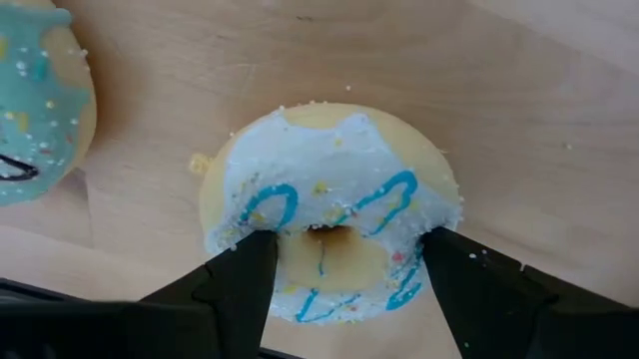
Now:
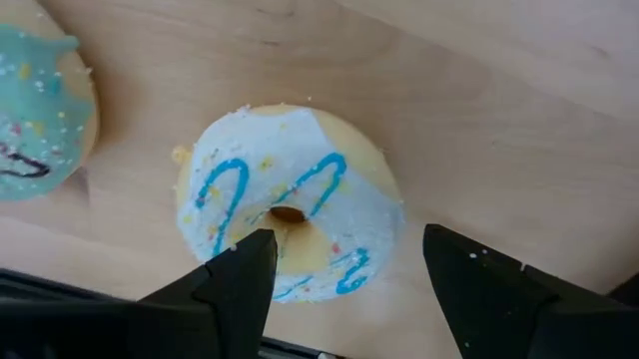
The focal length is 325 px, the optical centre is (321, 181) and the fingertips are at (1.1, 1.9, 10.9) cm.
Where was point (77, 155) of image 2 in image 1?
[70, 154]
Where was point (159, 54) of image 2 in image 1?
[168, 31]
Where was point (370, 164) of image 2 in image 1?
[441, 173]
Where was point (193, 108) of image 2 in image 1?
[207, 98]
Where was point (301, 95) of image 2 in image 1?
[340, 84]
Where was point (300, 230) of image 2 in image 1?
[345, 247]
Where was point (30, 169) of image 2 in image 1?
[13, 170]
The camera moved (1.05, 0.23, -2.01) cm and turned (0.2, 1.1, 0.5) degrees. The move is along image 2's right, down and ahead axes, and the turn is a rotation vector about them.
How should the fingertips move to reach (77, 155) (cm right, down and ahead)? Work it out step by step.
Same point in image 1: (70, 154)
Lens distortion: small
Corrected for the turn = (70, 154) rotated by (-0.2, -1.1, -0.5) degrees = (60, 157)
Parallax in x = 60 - 77 = -17 px
Pixels from centre = 60 - 321 = -261 px
Depth = (focal length × move right - pixels from centre × move ahead) / parallax = (325 × 1.05 - (-261) × (-2.01)) / (-17) = (341.25 - 524.61) / (-17) = -183.36 / (-17) = 10.8 cm
Right of the camera = (x - centre x) × depth / focal length = (77 - 321) × 10.8 / 325 = -8.1 cm
Down from the camera = (y - centre y) × depth / focal length = (155 - 181) × 10.8 / 325 = -0.9 cm
Offset = (right, down, depth) - fingertips = (-8.1, -0.9, 10.8) - (1.1, 1.9, 10.9) = (-9.2, -2.8, -0.1) cm
Between the fingers? no
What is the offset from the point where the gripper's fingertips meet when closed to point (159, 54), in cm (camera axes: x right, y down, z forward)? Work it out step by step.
Same point in image 1: (168, 31)
Lens distortion: small
Corrected for the turn = (168, 31) rotated by (-0.2, -1.1, -0.5) degrees = (159, 32)
Parallax in y = 32 - 54 = -22 px
Pixels from centre = 32 - 181 = -149 px
Depth = (focal length × move down - pixels from centre × move ahead) / parallax = (325 × 0.23 - (-149) × (-2.01)) / (-22) = (74.75 - 299.49) / (-22) = -224.74 / (-22) = 10.2 cm
Right of the camera = (x - centre x) × depth / focal length = (159 - 321) × 10.2 / 325 = -5.1 cm
Down from the camera = (y - centre y) × depth / focal length = (54 - 181) × 10.2 / 325 = -4.0 cm
Offset = (right, down, depth) - fingertips = (-5.1, -4.0, 10.2) - (1.1, 1.9, 10.9) = (-6.2, -5.9, -0.7) cm
Between the fingers? no
